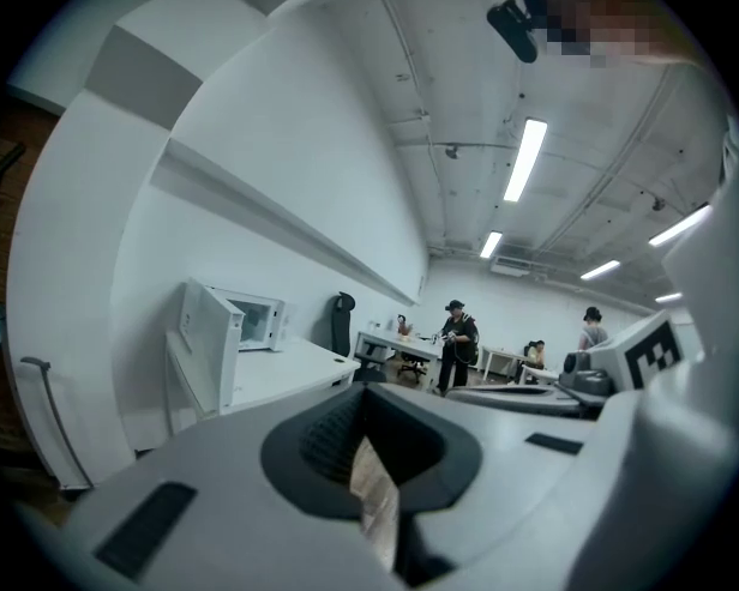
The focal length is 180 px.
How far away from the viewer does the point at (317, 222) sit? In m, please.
~1.05 m
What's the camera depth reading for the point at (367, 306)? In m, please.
~2.21 m
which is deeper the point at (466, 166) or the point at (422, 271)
the point at (422, 271)
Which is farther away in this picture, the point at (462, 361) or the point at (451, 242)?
the point at (451, 242)
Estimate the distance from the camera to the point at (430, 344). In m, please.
~2.33 m
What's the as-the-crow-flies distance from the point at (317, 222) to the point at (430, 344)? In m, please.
~2.04 m
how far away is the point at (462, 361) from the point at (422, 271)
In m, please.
~2.31 m
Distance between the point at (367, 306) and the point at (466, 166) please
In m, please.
~2.31 m
